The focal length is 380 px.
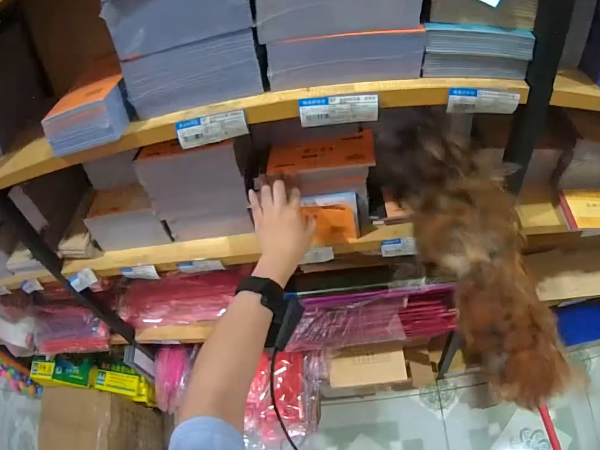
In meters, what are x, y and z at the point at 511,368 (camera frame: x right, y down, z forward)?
(0.214, 0.149, 0.320)

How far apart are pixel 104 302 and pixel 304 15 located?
2.887 feet

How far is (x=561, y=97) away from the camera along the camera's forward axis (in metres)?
0.37

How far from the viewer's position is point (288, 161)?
0.57m

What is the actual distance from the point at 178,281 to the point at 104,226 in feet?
0.86

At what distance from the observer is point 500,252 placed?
0.38 m

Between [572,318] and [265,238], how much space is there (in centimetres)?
89.2

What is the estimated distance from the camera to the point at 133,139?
448 millimetres

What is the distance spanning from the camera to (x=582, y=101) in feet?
1.19

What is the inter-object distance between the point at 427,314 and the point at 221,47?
0.71 metres

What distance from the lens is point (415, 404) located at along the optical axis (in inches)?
48.49

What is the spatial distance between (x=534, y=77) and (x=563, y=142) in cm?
26.1

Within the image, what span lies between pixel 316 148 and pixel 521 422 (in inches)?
49.70

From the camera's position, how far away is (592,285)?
0.74 m

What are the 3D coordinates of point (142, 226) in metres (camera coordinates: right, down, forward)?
(-0.300, -0.003, 0.662)

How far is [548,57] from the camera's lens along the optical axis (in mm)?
351

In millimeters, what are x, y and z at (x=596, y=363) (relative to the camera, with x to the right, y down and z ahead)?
(1154, 551, 1064)

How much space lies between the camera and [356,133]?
0.58m
